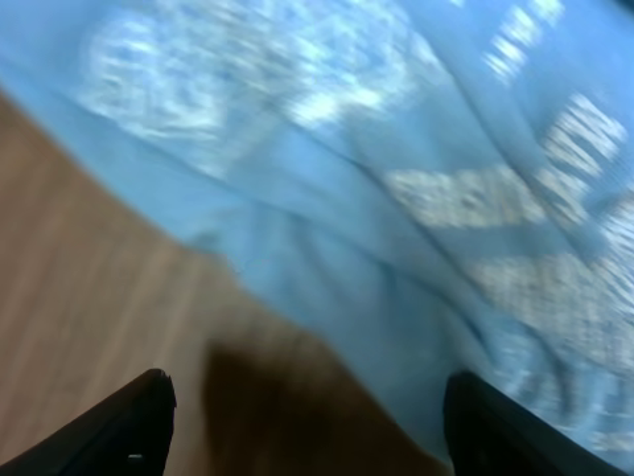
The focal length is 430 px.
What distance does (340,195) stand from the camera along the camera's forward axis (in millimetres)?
107

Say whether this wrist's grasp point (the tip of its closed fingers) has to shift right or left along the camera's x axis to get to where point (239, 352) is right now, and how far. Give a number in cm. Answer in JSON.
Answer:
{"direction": "left", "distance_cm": 1.8}

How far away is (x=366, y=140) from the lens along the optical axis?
10.5cm

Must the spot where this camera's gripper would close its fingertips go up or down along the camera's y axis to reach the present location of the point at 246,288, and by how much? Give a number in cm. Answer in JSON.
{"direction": "up", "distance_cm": 2.1}

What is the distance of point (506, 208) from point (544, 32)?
0.042 metres

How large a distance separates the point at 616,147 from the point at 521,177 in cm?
2.1

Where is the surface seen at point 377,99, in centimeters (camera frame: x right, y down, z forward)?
(1.5, -3.4, 10.5)

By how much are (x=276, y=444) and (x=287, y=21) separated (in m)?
0.107

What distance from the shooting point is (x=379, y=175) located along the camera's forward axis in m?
0.105

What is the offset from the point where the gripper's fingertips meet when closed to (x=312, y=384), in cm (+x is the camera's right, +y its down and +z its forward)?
(0.1, 0.2, 1.3)

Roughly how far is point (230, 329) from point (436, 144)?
6.9 centimetres

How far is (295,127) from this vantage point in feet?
0.351

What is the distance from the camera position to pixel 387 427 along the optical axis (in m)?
0.105

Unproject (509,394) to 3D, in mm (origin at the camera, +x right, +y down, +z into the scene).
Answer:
(45, 37, 101)

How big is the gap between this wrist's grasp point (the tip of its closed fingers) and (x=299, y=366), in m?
0.014

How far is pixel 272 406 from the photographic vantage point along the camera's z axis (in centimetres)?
10.9

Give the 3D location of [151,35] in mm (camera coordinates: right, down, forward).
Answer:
(-44, -54, 112)

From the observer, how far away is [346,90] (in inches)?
4.15

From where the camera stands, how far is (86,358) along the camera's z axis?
0.115m

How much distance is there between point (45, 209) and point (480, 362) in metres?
0.122

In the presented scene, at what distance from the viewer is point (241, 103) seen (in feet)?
0.356

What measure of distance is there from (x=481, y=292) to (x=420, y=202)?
0.084 ft
